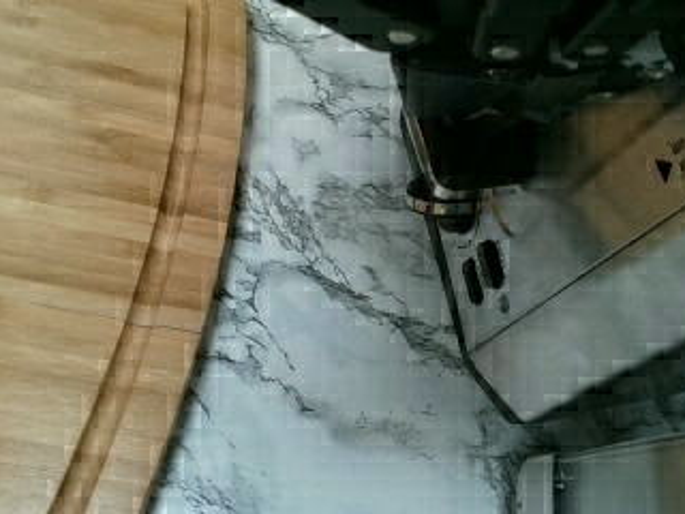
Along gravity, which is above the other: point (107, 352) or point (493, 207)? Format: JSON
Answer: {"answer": "point (493, 207)"}
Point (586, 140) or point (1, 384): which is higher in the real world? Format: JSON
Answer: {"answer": "point (586, 140)"}
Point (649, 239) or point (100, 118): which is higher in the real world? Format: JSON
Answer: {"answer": "point (649, 239)"}
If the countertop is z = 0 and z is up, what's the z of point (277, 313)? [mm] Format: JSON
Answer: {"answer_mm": 0}
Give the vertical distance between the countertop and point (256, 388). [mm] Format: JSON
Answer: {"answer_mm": 0}
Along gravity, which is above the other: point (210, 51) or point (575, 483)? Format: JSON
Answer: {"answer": "point (575, 483)"}
